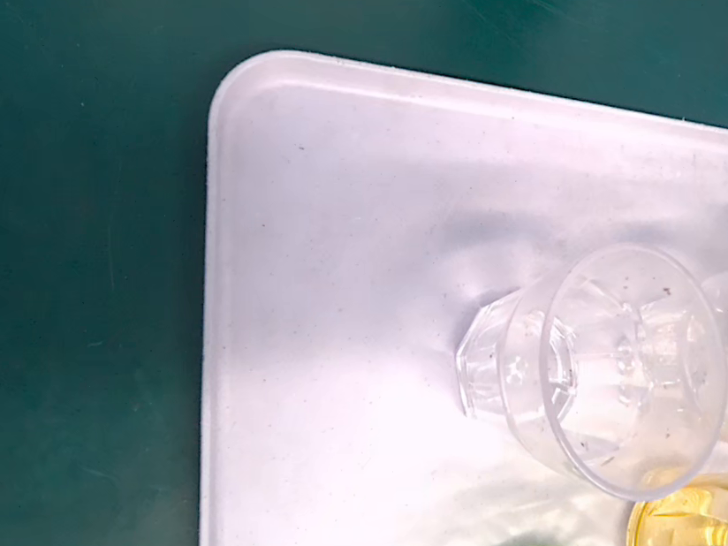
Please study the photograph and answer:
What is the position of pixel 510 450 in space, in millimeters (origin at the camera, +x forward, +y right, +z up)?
(269, 69, -77)

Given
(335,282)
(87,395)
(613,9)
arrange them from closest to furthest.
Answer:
(87,395) → (335,282) → (613,9)

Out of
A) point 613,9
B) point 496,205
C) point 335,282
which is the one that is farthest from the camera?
point 613,9

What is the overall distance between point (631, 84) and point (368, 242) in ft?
0.60

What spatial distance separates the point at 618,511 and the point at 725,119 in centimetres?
23.3

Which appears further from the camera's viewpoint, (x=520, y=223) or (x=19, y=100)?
(x=520, y=223)

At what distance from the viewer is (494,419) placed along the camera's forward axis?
0.852 feet

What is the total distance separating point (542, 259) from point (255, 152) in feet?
0.46

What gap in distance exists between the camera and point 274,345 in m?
0.25

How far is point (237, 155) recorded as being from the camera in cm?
25.1

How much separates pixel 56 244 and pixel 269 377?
0.09 metres

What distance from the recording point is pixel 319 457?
0.808 feet

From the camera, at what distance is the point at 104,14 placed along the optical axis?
0.823 feet

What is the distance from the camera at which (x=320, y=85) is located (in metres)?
0.27

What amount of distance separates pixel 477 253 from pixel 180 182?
128 mm

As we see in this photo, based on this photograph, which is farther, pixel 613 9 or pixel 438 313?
pixel 613 9

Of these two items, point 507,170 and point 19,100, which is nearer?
point 19,100

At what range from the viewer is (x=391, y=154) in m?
0.27

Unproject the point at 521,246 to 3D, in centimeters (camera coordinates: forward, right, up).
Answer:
(28.3, 7.9, 1.1)

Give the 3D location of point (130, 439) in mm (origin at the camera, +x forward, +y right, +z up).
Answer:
(234, -78, -54)

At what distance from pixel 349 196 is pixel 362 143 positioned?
0.078ft

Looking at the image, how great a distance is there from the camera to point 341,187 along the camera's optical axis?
26.2 cm

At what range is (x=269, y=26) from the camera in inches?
10.50
